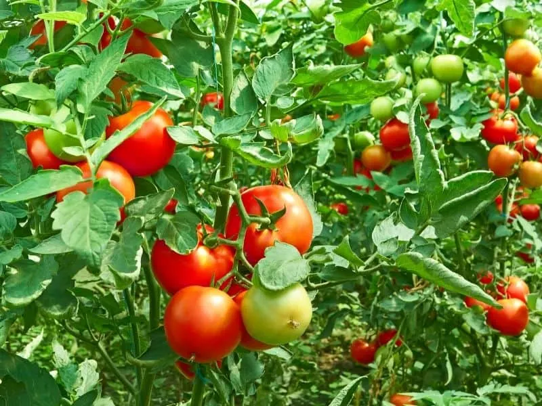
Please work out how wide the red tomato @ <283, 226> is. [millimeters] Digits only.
84

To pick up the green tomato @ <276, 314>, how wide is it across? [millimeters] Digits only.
64

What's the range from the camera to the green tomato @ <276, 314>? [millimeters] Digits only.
993

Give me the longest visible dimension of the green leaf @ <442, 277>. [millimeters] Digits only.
97

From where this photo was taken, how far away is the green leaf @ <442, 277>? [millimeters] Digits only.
956

